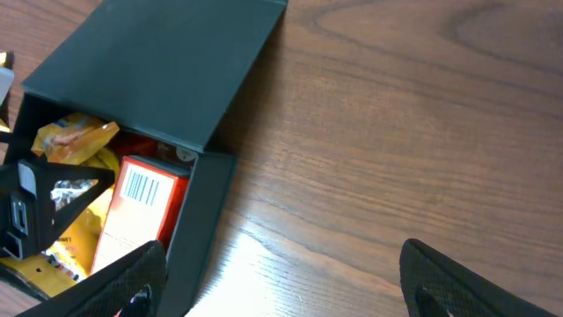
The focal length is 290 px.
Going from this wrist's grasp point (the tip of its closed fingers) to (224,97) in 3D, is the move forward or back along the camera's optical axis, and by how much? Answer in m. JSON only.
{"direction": "forward", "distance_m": 0.149}

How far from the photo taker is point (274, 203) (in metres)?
0.295

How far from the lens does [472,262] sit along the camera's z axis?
25.3cm

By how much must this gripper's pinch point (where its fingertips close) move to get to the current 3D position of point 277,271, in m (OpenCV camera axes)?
(-0.001, 0.083, 0.198)

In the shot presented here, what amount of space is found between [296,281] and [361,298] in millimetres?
63

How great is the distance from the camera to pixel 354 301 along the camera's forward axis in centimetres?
27.5

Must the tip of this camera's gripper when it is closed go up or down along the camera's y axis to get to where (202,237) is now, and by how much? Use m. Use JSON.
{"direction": "down", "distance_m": 0.044}

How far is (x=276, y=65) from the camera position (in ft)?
0.977

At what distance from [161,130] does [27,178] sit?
0.304ft

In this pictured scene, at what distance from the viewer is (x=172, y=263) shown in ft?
0.781

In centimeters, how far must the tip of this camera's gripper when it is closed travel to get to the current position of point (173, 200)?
16.9

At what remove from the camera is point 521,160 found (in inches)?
9.71

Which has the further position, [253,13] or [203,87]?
[253,13]

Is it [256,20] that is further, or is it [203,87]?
[256,20]

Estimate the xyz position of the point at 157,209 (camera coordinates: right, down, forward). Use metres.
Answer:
(-0.101, 0.043, 0.237)

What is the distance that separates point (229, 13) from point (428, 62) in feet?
0.662

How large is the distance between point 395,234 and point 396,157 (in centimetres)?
7.3

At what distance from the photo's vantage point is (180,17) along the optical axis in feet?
0.970

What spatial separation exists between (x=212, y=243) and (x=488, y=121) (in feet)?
0.963

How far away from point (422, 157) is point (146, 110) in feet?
0.825

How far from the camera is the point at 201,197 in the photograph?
0.828 feet

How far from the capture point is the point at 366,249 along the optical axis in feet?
0.897

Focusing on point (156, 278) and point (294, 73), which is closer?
point (156, 278)

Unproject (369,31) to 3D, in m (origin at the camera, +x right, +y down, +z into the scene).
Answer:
(0.088, -0.123, 0.278)

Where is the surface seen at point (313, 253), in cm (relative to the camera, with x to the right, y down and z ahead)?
(3.5, 9.6, 28.5)
